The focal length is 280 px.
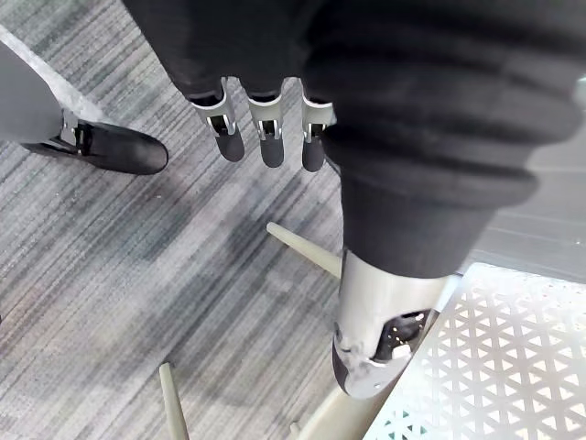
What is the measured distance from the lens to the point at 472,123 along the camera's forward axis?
47 mm

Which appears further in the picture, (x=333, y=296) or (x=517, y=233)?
(x=333, y=296)

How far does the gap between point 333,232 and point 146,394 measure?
1.584 feet

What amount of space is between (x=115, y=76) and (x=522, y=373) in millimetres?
596

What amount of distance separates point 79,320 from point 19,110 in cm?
37.0

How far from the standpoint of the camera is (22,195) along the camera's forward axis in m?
0.403

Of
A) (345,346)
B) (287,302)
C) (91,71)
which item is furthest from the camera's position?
(287,302)

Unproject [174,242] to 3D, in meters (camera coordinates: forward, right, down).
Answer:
(0.497, -0.227, 0.026)

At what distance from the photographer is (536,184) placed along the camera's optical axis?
0.050m

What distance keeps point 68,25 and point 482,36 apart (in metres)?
0.588

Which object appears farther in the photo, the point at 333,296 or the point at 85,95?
the point at 333,296

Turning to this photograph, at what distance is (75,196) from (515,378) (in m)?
0.566

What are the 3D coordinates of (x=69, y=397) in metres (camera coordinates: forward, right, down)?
(0.463, -0.392, 0.287)

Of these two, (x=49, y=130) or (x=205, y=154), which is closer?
(x=49, y=130)

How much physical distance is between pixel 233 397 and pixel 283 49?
666mm

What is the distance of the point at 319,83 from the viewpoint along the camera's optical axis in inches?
2.31

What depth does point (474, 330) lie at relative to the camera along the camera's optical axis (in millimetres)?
187

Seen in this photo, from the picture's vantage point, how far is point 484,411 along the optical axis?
0.512 ft

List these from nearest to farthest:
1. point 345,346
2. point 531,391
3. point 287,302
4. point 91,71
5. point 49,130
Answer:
point 345,346
point 531,391
point 49,130
point 91,71
point 287,302

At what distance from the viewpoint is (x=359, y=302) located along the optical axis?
65 millimetres

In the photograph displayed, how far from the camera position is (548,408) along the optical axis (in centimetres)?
14.4

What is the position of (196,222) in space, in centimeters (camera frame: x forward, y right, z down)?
(50.7, -19.1, -1.1)

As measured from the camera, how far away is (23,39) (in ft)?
1.260
